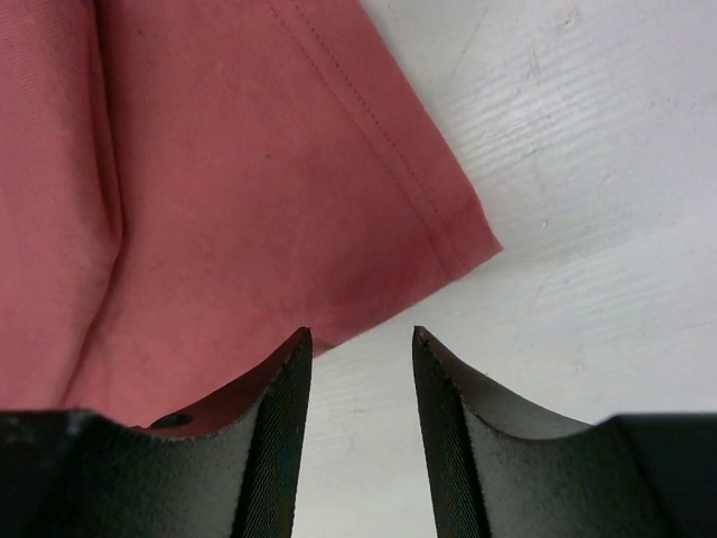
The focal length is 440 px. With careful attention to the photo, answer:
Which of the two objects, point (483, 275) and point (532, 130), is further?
point (483, 275)

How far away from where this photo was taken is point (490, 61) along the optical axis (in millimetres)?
123

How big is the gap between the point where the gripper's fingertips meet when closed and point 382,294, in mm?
20

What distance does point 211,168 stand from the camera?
141 millimetres

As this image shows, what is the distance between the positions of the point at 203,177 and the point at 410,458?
0.163 m

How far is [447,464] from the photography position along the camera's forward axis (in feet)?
0.292

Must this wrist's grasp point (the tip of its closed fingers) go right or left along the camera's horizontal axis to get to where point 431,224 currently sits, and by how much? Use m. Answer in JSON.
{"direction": "right", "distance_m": 0.023}

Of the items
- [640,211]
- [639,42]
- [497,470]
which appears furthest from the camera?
[640,211]

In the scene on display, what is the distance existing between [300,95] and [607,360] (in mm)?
155

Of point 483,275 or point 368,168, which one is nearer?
point 368,168

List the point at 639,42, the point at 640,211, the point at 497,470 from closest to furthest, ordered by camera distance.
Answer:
the point at 497,470
the point at 639,42
the point at 640,211

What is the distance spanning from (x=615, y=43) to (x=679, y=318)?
0.347ft

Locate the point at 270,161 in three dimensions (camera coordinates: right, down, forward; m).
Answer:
(-0.031, -0.036, 0.140)

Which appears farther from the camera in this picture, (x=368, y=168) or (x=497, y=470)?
(x=368, y=168)

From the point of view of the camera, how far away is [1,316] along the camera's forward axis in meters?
0.175

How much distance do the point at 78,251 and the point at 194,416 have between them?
3.55 inches

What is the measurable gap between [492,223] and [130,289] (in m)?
0.135

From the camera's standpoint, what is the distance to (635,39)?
118mm

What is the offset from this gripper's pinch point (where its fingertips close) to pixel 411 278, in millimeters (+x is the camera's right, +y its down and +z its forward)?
(17, -17, 11)

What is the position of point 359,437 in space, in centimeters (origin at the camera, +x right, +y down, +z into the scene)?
(-0.4, 7.8, 21.2)

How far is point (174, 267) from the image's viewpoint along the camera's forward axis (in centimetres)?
16.1

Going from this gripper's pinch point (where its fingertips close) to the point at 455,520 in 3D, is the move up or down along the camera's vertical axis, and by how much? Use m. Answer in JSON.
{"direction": "down", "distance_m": 0.028}

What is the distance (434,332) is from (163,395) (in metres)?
0.125

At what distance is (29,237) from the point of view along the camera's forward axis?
137 millimetres

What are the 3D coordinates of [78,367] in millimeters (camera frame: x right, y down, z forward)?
(-126, 40, 190)

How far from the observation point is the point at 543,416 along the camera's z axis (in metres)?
0.078

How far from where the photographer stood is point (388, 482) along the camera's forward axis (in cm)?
23.0
